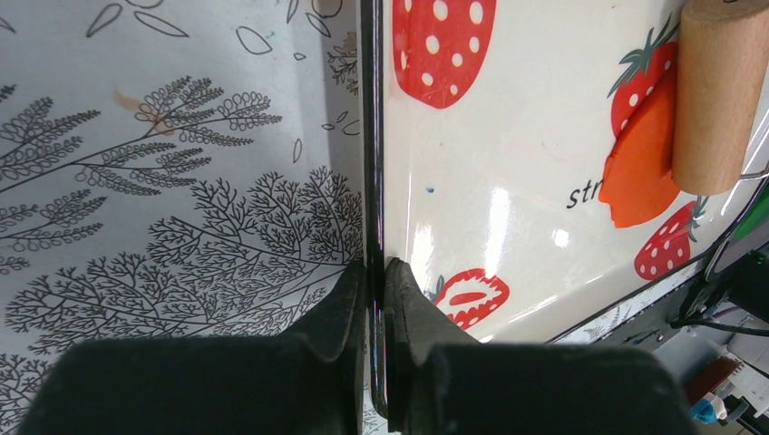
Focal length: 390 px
Scanning the photo from its right edge to its left, does the centre come after or before the wooden roller seen at x=725, y=24? after
If you nudge a selection box from the wooden roller seen at x=725, y=24 to the printed strawberry seen at x=442, y=27 on this image using arrow keys, do you press left or right? left
